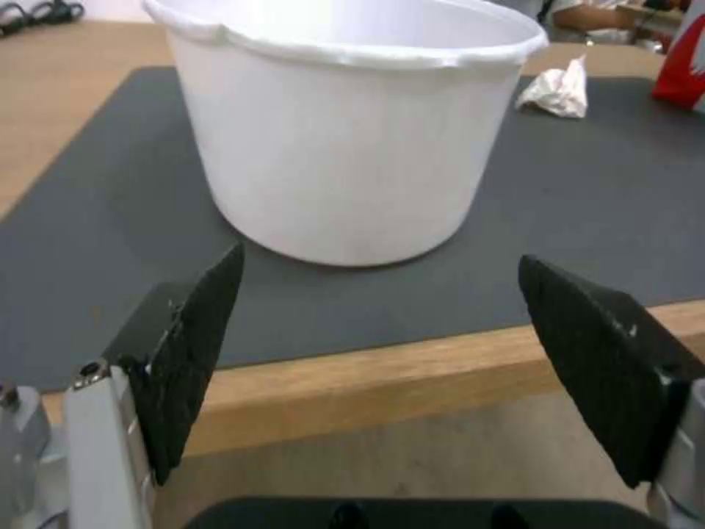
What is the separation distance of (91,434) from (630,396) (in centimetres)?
11.2

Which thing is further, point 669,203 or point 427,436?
point 427,436

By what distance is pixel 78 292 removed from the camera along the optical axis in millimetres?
185

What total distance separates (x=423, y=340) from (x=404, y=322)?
0.012m

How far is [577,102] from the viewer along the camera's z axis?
42.6 centimetres

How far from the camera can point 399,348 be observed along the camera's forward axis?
0.581 ft

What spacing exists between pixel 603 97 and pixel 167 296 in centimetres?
62.4

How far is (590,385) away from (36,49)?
68.0 cm

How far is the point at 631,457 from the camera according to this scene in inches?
3.17

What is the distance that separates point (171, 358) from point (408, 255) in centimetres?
15.8

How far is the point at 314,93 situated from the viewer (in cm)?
16.2

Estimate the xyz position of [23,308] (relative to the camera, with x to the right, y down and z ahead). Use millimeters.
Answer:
(-162, 16, 175)

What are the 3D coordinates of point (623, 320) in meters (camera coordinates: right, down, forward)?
(0.066, 0.010, 0.086)

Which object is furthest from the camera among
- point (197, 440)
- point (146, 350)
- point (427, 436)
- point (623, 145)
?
point (427, 436)

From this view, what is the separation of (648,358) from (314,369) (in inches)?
4.81

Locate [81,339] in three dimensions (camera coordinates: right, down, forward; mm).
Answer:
(-126, 26, 165)

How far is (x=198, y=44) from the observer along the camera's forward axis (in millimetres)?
165

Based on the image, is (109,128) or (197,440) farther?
(109,128)

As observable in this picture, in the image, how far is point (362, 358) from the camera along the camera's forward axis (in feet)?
0.565

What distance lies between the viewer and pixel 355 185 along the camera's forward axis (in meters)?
0.187

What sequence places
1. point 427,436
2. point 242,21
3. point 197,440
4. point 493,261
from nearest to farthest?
1. point 197,440
2. point 493,261
3. point 242,21
4. point 427,436

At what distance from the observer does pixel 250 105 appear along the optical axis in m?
0.171

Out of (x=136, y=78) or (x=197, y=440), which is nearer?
(x=197, y=440)
